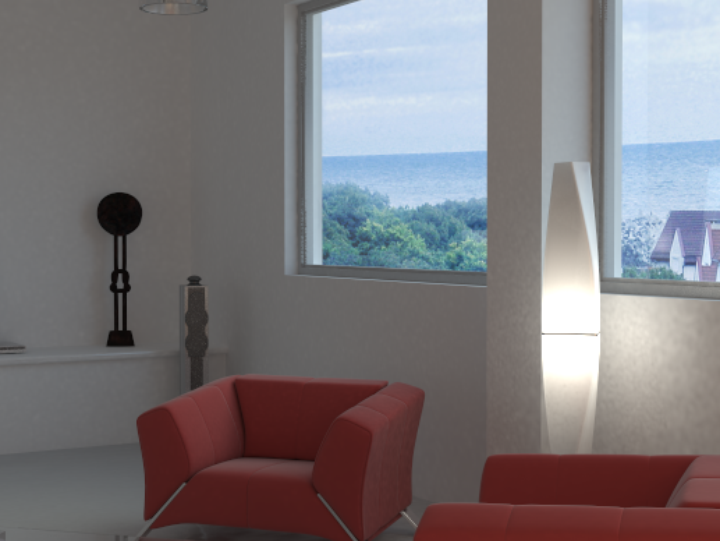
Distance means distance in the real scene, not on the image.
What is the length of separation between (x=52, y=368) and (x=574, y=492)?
4871 mm

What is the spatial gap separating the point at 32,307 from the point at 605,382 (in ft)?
15.4

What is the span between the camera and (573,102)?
5843mm

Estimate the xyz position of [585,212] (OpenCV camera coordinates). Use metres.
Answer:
(0.95, -0.24, 5.31)

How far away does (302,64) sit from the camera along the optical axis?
26.9 feet

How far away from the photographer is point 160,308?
9.37 m

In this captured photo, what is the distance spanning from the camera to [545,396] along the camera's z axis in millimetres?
5350

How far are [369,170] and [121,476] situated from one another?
2.40 m

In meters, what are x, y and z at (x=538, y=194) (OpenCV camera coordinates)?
(0.82, -0.35, 5.77)

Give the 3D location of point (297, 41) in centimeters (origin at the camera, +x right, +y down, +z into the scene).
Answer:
(-42, -153, 824)

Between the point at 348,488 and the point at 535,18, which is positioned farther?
the point at 535,18

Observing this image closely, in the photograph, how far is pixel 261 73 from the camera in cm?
847

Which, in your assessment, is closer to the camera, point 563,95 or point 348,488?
point 348,488

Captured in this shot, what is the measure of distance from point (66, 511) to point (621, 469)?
3.34 metres

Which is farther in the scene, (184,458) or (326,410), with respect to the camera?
(326,410)

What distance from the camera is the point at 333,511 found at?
17.8 feet

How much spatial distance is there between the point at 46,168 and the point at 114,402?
5.87 feet

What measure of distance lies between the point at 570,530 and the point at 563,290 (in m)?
1.97

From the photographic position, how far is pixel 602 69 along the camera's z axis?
586 cm

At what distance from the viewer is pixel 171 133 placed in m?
9.39

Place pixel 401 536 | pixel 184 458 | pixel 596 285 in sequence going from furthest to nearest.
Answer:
pixel 401 536 → pixel 184 458 → pixel 596 285

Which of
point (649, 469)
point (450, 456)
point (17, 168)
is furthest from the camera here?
point (17, 168)

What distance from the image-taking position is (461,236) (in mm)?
6811
